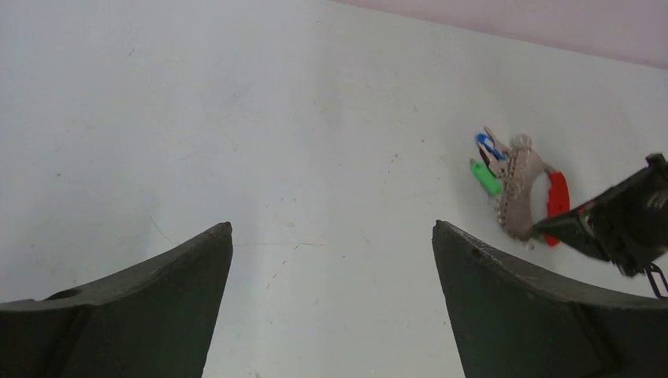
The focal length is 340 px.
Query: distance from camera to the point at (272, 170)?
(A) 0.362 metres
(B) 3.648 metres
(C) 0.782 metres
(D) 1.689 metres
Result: (A)
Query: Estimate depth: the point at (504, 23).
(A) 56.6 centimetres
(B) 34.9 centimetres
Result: (A)
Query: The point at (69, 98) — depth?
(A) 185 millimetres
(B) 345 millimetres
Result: (B)
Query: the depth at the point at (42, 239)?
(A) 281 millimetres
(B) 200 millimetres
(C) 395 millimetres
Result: (A)
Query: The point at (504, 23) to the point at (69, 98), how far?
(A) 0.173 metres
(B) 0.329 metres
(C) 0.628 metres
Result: (C)
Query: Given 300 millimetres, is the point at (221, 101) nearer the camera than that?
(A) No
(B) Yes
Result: (A)
